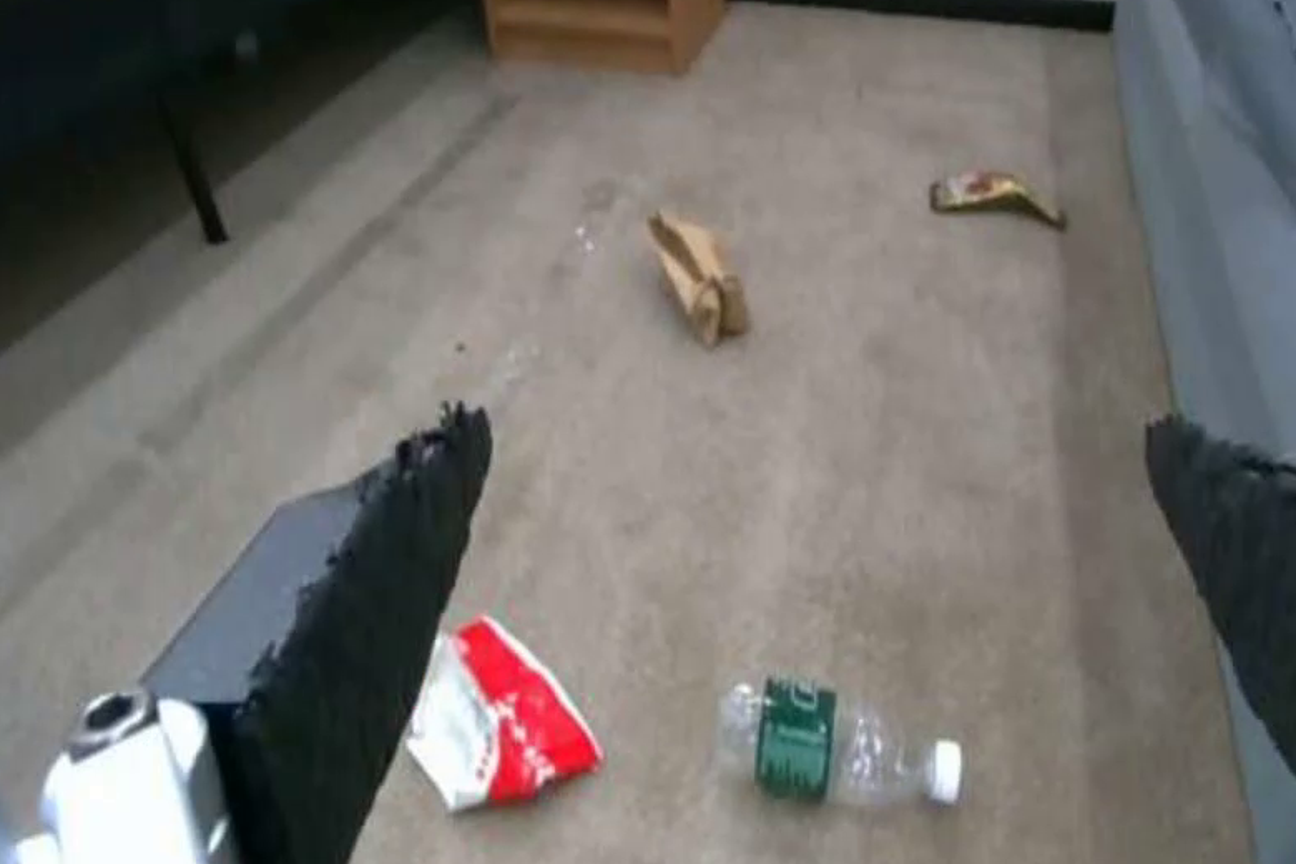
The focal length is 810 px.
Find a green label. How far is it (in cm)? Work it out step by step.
Pixel: (795, 741)
Edges: (760, 736), (831, 743)
Size in the image = sqrt((831 - 760)^2 + (743 - 736)^2) = 71 px
Real size ≈ 5.1 cm
Distance from the camera = focal length * real size / size in the image = 810 * 5.1 / 71 = 58.2 cm
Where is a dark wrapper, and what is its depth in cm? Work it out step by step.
Pixel: (992, 196)
Edges: (931, 187), (1048, 202)
Size in the image = sqrt((1048 - 931)^2 + (202 - 187)^2) = 118 px
Real size ≈ 17.0 cm
Distance from the camera = focal length * real size / size in the image = 810 * 17.0 / 118 = 116.7 cm
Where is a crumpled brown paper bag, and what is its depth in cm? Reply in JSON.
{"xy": [700, 276], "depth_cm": 99.6}
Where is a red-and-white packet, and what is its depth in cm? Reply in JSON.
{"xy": [504, 715], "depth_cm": 62.9}
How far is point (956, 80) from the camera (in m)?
1.541
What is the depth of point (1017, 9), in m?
1.727
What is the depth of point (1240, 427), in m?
0.660
